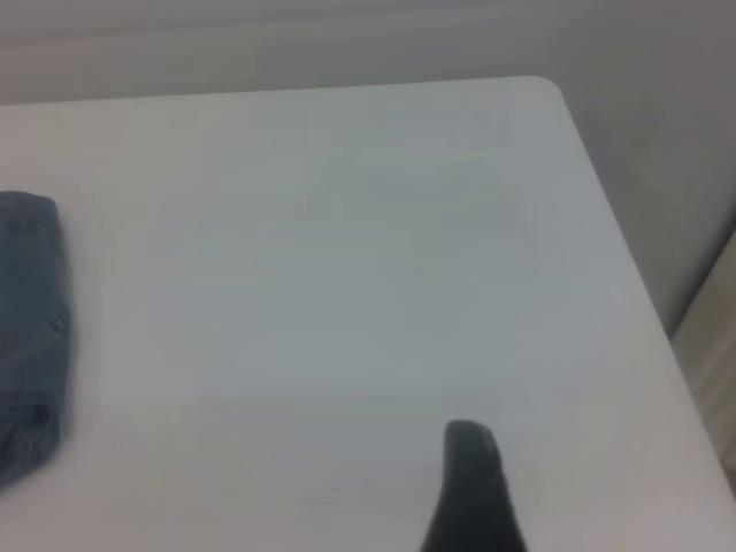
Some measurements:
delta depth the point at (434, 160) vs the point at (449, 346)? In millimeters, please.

Depth difference is 97 mm.

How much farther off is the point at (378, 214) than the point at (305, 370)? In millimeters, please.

73 mm more distance.

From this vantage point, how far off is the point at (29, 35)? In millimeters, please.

About 549 mm from the camera.

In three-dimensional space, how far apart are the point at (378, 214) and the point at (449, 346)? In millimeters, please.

I get 106 mm.

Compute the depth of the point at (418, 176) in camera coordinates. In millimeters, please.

453 mm, roughly.

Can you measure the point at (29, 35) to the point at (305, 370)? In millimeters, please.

Straight line: 382 mm.

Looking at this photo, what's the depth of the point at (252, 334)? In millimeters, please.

It's about 375 mm away.

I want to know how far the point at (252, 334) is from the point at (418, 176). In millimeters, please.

~156 mm

